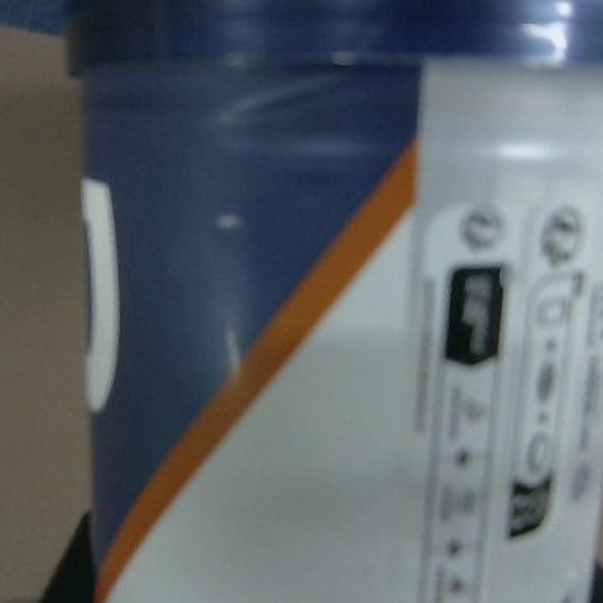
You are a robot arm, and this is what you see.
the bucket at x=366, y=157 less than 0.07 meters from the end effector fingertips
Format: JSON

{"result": false}

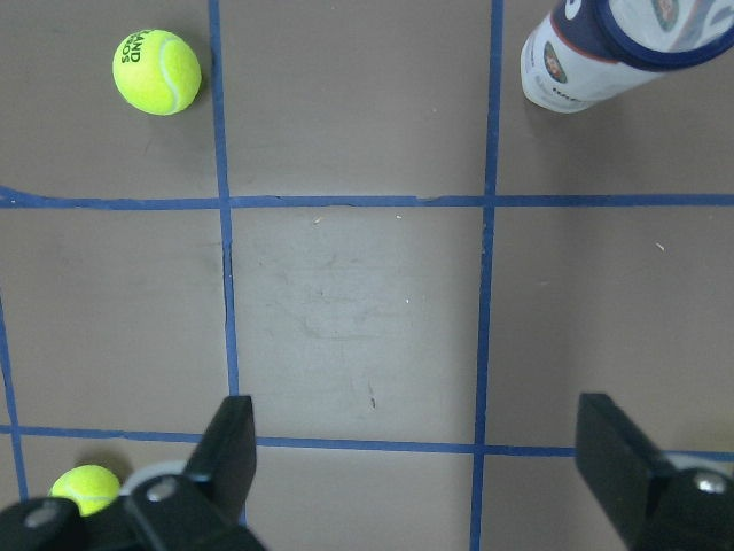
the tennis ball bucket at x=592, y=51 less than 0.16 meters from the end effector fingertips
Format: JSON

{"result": false}

